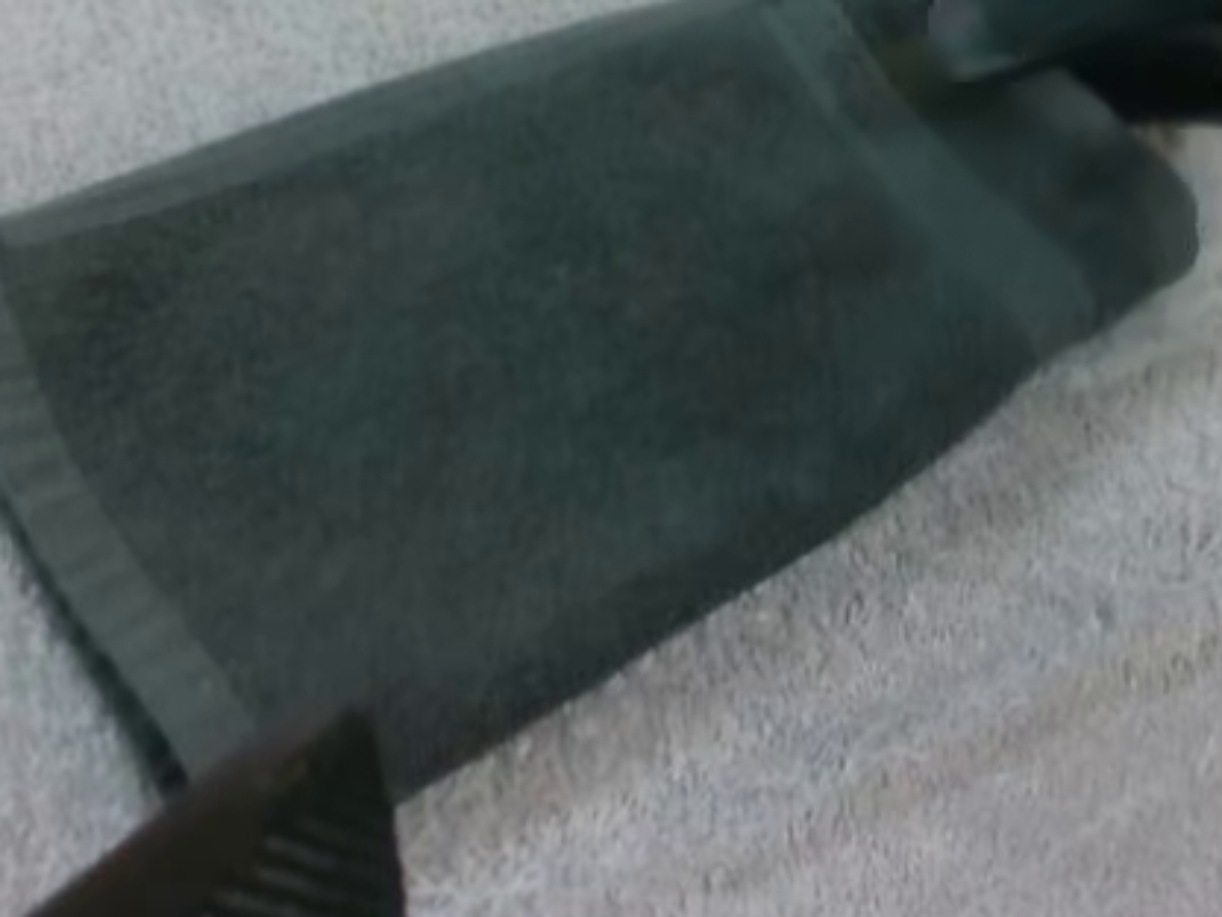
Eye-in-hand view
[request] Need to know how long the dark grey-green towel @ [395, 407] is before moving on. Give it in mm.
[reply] 292
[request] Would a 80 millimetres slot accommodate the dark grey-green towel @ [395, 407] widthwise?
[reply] no
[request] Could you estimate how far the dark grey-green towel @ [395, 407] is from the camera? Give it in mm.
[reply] 380
